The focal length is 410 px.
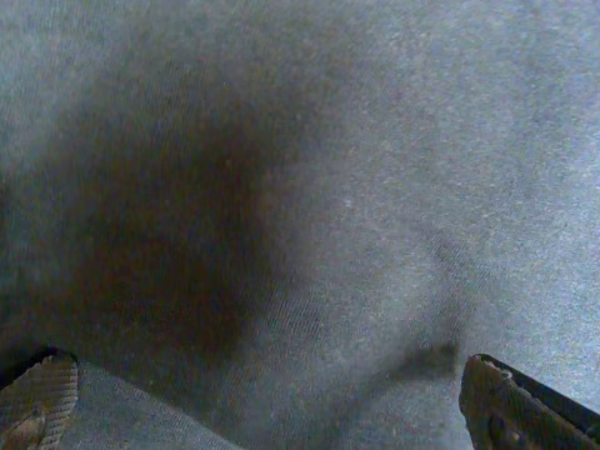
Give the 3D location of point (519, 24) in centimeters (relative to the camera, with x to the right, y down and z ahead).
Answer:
(4.9, -4.5, 9.5)

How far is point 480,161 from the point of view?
0.099 metres

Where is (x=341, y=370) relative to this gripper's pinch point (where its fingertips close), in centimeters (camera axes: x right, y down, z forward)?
(1.8, 0.3, 0.9)

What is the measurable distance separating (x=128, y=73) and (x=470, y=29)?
7.6cm

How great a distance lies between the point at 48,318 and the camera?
9.0 centimetres

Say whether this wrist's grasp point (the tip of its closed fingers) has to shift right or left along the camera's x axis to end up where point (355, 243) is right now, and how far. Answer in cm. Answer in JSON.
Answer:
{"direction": "right", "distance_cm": 2.1}

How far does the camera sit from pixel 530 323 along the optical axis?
0.109 metres

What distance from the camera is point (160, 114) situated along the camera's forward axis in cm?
8.6

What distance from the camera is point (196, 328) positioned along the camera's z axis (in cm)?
9.6

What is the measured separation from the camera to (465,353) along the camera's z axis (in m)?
0.108

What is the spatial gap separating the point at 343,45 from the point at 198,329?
0.073 metres

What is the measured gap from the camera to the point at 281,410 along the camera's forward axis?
0.339 feet

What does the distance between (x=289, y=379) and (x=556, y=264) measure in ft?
0.242

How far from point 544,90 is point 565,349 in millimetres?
67

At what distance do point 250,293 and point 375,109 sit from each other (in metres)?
0.051

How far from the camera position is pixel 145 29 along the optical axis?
0.273ft

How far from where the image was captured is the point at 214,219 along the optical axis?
0.303 feet

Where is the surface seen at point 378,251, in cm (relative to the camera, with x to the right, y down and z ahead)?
(1.9, 0.6, 9.9)

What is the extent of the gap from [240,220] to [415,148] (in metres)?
0.044

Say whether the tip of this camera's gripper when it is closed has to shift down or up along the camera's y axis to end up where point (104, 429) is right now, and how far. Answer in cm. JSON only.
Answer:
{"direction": "down", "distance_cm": 1.7}

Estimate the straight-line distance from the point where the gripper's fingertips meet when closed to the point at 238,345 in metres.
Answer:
0.009

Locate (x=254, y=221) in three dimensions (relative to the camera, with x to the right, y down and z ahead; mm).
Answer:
(-11, -1, 94)
